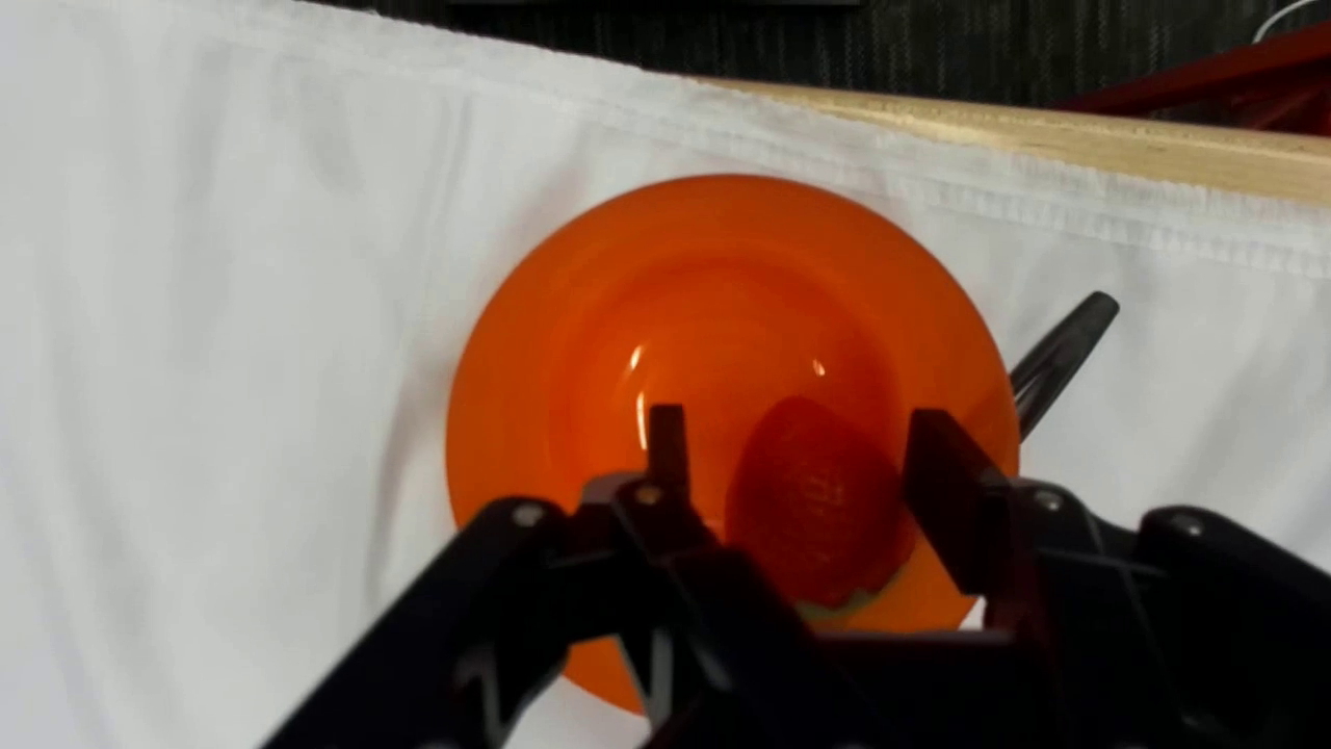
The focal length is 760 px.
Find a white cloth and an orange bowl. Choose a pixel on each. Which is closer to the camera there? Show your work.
White cloth: at (240, 311), depth ≈ 21.1 cm
Orange bowl: at (728, 224), depth ≈ 17.5 cm
Compare the depths: 17.5 < 21.1
Answer: orange bowl
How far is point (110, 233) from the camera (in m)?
0.211
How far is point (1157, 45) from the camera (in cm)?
114.6
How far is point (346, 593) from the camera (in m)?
0.221
